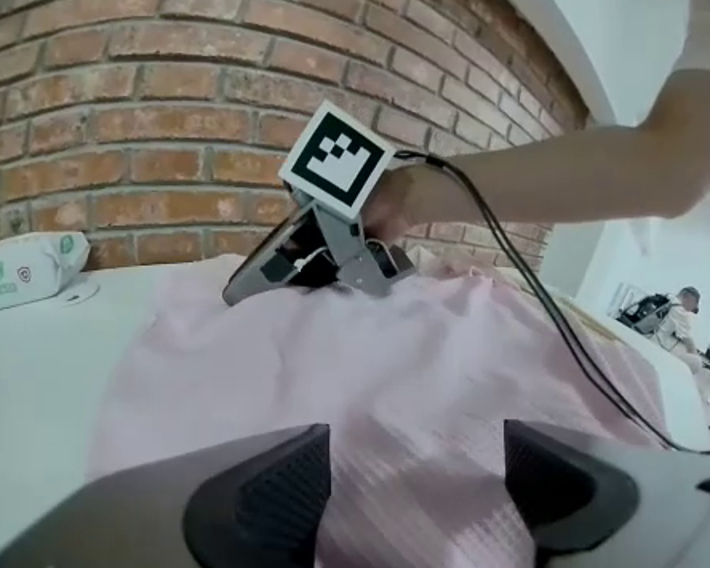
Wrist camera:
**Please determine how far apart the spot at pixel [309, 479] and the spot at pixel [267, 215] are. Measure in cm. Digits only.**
39.1

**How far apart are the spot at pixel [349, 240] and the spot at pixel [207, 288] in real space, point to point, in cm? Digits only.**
17.3

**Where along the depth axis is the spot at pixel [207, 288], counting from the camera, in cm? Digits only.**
25.9

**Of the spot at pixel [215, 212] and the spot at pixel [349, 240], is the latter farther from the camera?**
no

